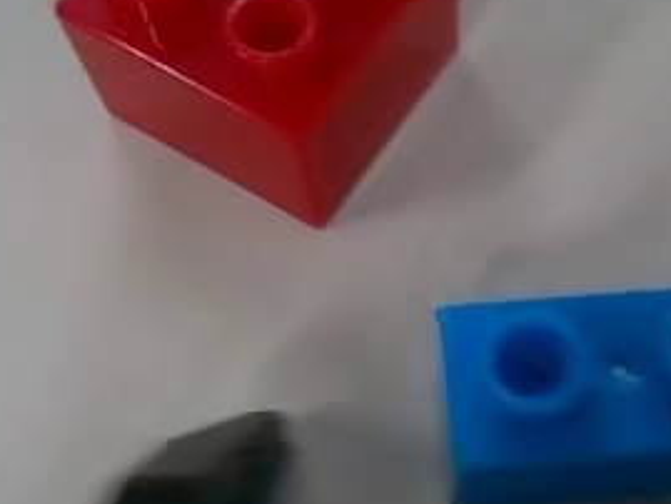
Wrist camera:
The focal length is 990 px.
The camera sees the small blue block near (612,395) at a depth of 9.0 cm.
From where the picture was taken, the spot at (577,260) is about 11.6 cm away.
A string stretched from the small blue block near (612,395) to the spot at (335,233) would measure 4.4 cm.
